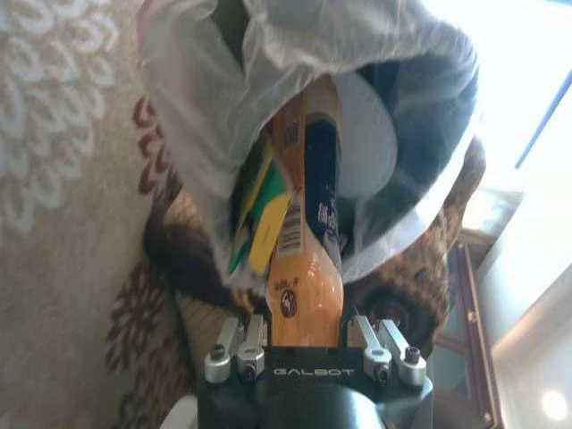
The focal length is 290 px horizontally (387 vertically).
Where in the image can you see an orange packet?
[304, 222]

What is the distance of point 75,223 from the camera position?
0.48m

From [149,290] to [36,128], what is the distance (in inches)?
15.70

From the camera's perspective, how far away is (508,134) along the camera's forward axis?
2.94 metres

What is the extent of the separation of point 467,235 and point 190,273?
3.43 meters

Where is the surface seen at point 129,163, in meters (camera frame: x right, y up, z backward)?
(-0.320, 0.082, -0.580)

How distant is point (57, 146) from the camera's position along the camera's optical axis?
1.404 feet

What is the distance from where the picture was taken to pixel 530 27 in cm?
248.9

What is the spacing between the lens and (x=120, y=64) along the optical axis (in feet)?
1.67

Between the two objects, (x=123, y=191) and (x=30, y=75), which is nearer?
(x=30, y=75)

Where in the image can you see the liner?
(192, 151)

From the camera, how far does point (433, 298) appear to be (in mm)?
480

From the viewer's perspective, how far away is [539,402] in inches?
94.72

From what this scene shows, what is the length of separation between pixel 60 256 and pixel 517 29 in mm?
3380

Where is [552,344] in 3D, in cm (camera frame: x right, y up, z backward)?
(217.4, -78.6, -238.1)

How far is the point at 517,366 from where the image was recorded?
106.74 inches

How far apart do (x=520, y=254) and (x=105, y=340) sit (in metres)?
3.30

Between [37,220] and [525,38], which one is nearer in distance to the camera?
[37,220]

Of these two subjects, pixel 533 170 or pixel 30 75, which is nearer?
pixel 30 75
